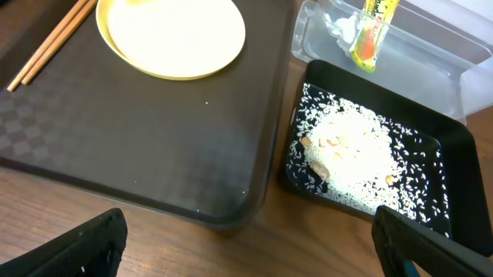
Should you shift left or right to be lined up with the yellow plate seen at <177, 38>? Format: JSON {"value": "left"}
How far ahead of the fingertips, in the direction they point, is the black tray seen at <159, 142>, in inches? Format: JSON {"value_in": 6.9}
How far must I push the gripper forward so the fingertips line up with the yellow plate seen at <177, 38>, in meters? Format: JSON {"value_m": 0.288}
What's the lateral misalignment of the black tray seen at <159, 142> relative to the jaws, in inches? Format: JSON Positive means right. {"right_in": -3.7}
